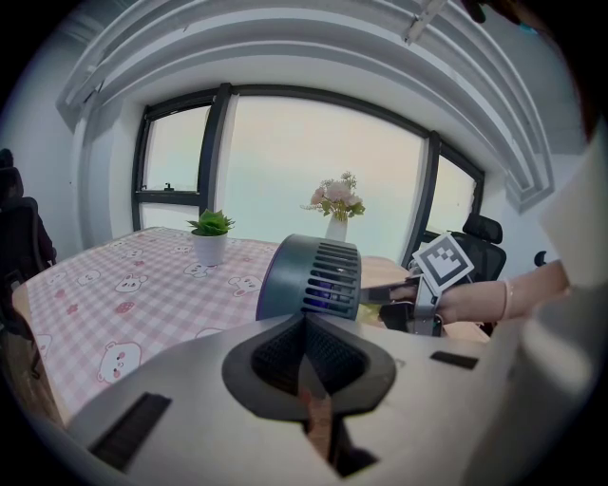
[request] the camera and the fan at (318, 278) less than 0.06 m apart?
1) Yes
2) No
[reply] 2
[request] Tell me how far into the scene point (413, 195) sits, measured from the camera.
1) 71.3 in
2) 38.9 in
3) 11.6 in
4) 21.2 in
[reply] 2
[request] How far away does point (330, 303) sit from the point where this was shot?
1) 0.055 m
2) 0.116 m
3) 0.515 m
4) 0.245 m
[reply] 2
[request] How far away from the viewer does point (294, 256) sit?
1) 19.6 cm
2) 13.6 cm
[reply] 2
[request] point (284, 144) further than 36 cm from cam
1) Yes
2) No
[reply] 1
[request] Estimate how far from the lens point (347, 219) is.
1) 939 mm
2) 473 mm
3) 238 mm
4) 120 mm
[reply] 2
